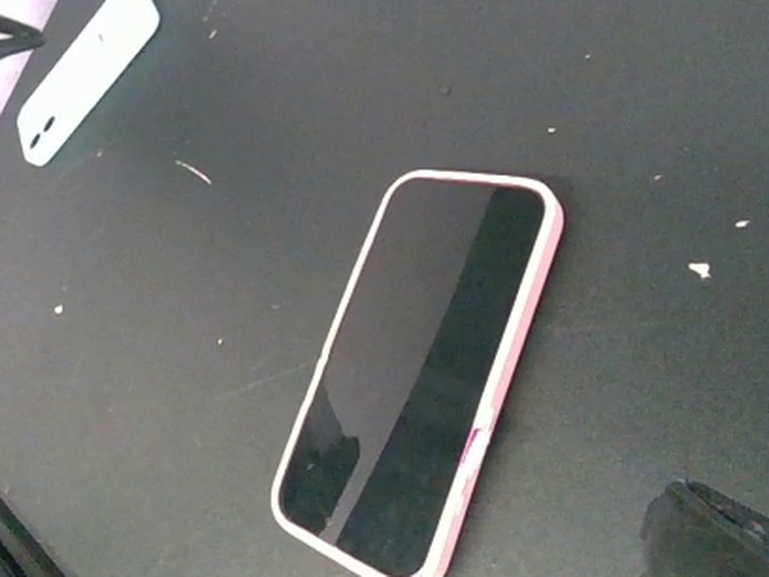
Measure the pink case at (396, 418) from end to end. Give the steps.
True size ~ 15.3 cm
Edges: (346, 567), (479, 174)
Size in pixels = sqrt((479 - 346)**2 + (567 - 174)**2) = 415 px
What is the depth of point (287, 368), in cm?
32.6
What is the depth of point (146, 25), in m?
0.526
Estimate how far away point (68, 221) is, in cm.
50.7
